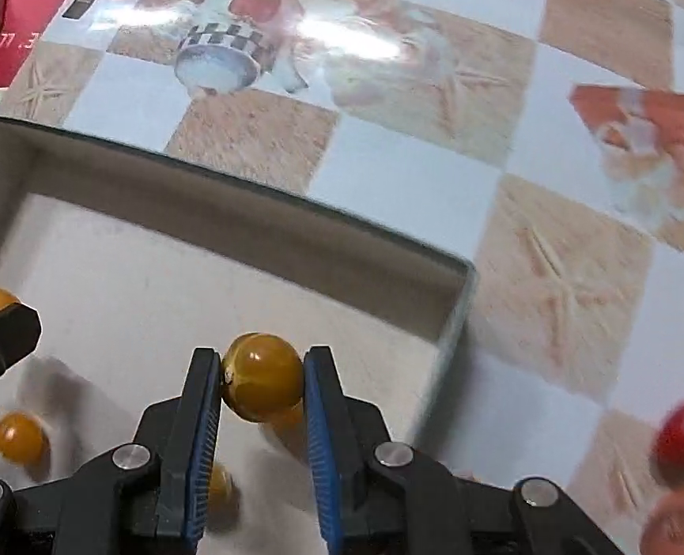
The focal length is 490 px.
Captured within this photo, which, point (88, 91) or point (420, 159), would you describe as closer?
point (420, 159)

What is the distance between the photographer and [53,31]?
0.22m

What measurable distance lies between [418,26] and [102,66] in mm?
156

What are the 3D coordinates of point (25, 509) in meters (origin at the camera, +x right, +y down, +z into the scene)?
(-0.048, 0.039, 0.059)

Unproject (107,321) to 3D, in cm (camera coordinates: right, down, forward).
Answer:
(-9.2, 1.9, 17.6)

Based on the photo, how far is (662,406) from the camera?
14.7 centimetres

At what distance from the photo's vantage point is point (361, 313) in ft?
0.55

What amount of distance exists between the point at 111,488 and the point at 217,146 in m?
0.15

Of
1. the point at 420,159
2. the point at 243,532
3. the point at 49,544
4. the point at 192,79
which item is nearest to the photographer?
the point at 49,544

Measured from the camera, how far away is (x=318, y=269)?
0.560 feet

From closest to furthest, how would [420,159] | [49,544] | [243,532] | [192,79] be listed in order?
[49,544], [243,532], [420,159], [192,79]

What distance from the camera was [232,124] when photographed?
19.1 centimetres

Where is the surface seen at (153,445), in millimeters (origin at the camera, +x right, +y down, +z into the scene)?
(-33, 31, 80)

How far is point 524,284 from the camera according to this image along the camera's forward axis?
163 mm

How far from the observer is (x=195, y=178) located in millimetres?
157

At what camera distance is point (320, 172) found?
181mm

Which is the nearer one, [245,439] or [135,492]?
[135,492]

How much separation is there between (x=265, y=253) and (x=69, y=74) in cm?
15.5

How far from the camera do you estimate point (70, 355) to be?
0.17 metres

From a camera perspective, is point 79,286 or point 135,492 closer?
point 135,492

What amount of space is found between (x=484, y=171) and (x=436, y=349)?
6.7 centimetres

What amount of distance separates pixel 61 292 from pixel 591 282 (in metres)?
0.21

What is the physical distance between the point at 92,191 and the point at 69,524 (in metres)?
0.17
